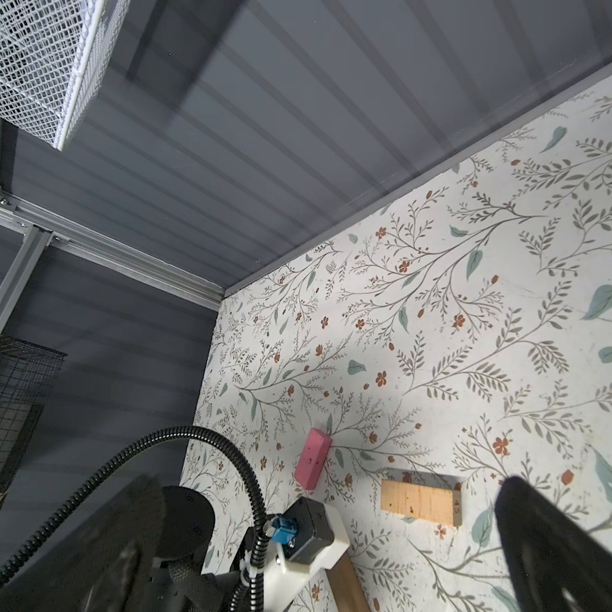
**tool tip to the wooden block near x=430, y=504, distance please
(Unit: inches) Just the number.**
9.6

